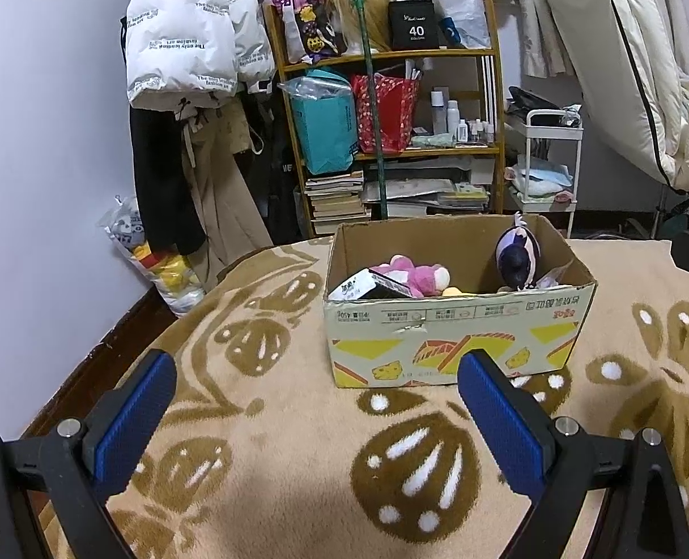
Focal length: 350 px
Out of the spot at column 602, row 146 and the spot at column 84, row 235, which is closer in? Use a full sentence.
In this photo, of the spot at column 602, row 146 and the spot at column 84, row 235, the one closer to the camera is the spot at column 84, row 235.
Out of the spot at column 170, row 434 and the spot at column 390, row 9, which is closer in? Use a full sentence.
In this photo, of the spot at column 170, row 434 and the spot at column 390, row 9, the one closer to the camera is the spot at column 170, row 434.
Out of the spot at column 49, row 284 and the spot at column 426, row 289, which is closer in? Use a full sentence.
In this photo, of the spot at column 49, row 284 and the spot at column 426, row 289, the one closer to the camera is the spot at column 426, row 289.
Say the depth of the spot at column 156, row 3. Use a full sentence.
The range from the camera to the spot at column 156, row 3 is 0.546 meters.
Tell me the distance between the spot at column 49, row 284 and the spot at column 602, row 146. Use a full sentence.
The spot at column 49, row 284 and the spot at column 602, row 146 are 2.123 meters apart.
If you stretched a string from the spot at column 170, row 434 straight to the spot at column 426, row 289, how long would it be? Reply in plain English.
Straight-line distance, the spot at column 170, row 434 to the spot at column 426, row 289: 0.303 meters.
